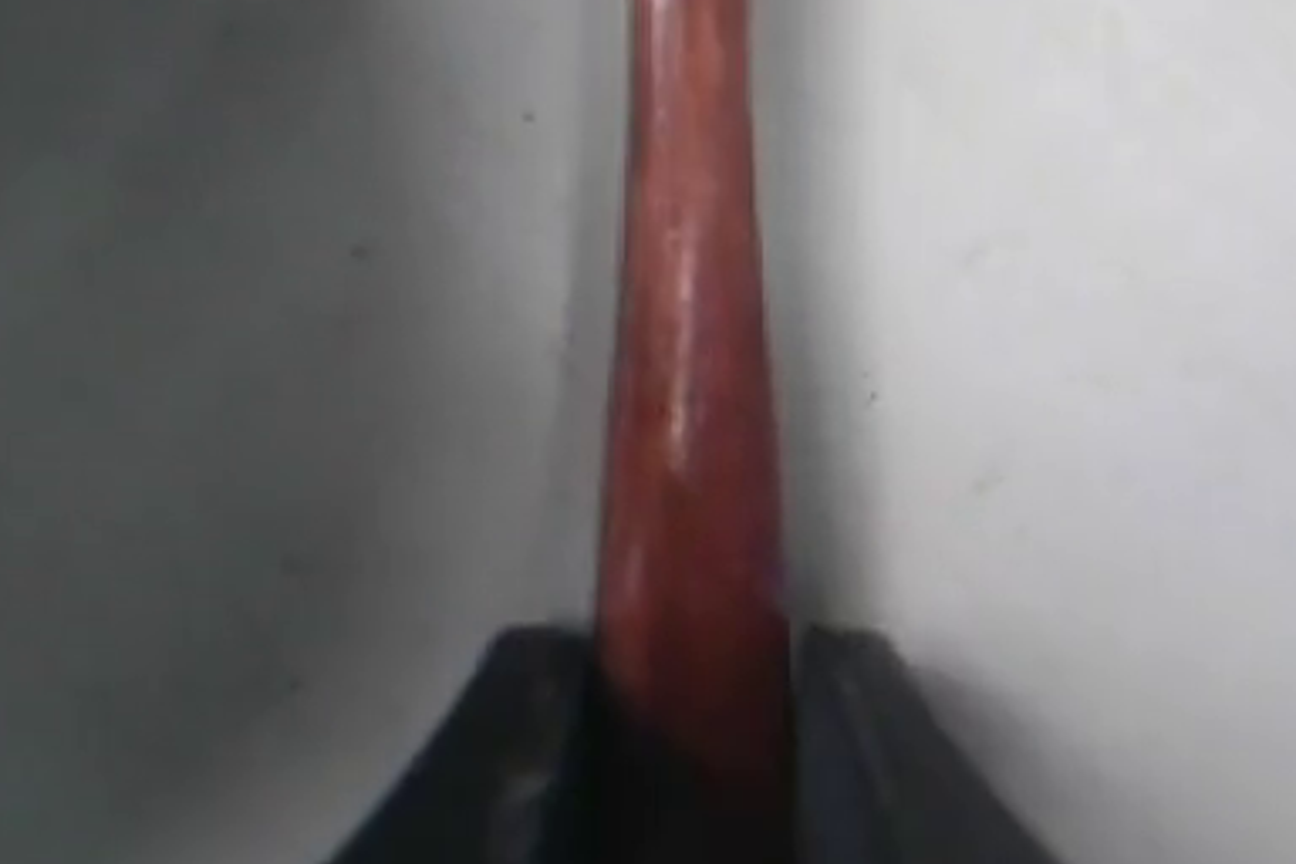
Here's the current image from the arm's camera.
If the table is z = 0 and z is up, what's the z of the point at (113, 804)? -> 0 millimetres.
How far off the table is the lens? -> 125 millimetres.
